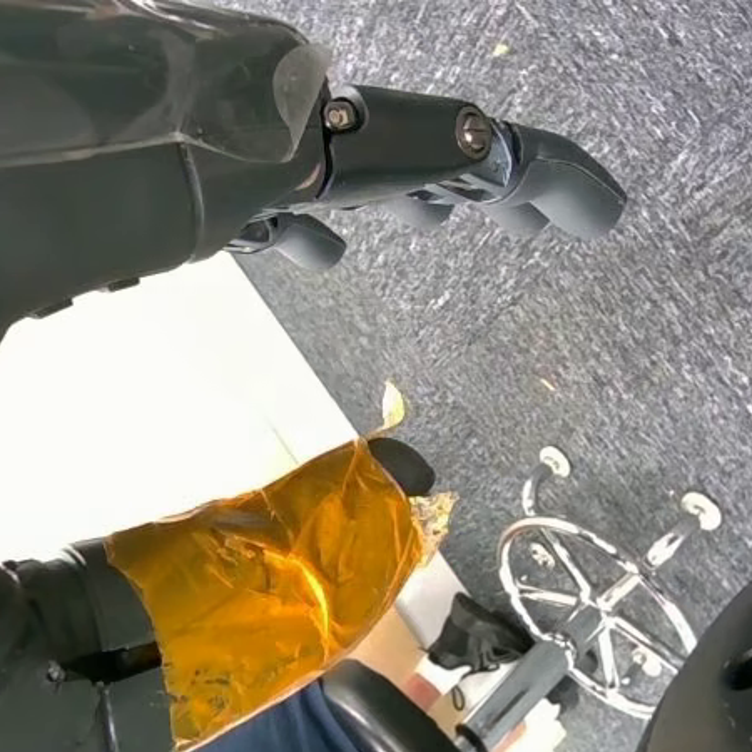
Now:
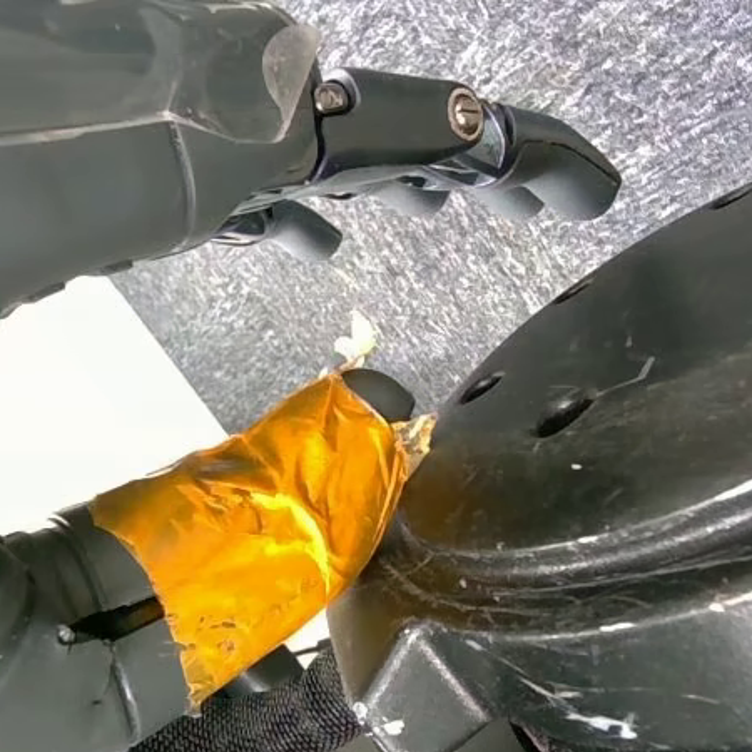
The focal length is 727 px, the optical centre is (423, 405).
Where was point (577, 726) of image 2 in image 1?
out of view
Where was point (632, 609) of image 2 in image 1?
out of view
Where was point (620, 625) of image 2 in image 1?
out of view
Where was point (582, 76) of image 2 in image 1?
out of view
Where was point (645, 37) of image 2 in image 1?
out of view
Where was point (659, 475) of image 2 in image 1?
moved
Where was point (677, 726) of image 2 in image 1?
out of view
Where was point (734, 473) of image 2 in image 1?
out of view
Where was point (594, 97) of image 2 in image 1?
out of view
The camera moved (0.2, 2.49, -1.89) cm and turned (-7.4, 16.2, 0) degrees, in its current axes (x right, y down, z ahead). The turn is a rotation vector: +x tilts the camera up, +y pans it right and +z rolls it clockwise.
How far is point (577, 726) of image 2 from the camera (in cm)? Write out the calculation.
Match in image 1: out of view, so can't triangulate
Depth by eye ≈ 7.4 cm
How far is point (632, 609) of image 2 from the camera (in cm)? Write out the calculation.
Match in image 1: out of view, so can't triangulate
Depth by eye ≈ 6.3 cm
